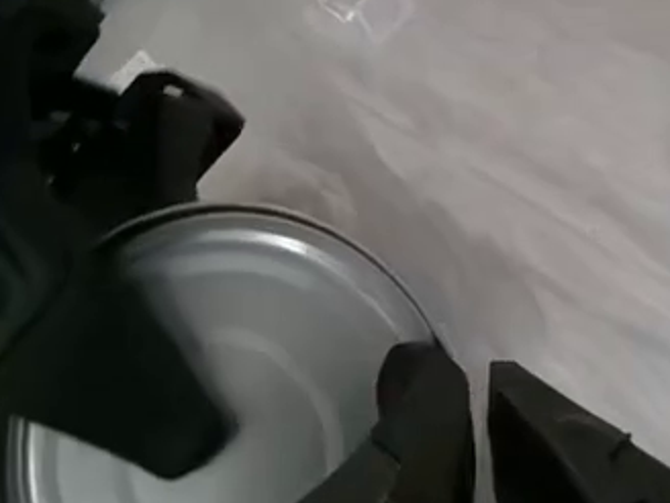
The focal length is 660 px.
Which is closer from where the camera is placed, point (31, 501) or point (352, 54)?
point (31, 501)

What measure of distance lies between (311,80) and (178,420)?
5.15 inches

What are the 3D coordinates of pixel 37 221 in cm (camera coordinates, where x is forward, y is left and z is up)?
(10.7, 4.5, 0.4)

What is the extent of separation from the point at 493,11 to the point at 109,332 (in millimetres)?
139

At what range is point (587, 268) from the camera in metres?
0.131

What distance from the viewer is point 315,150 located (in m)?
0.196

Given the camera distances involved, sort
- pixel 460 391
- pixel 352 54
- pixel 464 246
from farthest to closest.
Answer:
pixel 352 54
pixel 464 246
pixel 460 391

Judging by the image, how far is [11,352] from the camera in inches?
4.18

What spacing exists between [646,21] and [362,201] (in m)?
0.084

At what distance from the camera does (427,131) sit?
0.176 meters

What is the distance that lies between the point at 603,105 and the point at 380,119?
0.063m

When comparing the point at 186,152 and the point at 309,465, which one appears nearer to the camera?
the point at 309,465

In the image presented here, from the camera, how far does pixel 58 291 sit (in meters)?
0.106

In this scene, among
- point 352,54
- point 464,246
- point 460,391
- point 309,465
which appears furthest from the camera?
point 352,54

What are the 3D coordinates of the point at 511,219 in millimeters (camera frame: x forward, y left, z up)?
(147, -41, 7)

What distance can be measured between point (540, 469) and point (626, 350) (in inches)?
2.10

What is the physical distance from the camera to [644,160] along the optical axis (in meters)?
0.136

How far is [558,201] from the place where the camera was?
143 mm

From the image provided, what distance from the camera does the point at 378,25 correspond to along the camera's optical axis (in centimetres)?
21.1

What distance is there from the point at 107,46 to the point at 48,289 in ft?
0.764

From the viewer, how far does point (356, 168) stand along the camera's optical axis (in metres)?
0.183

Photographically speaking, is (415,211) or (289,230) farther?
(415,211)

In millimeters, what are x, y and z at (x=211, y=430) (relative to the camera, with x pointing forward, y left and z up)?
(121, 22, -32)
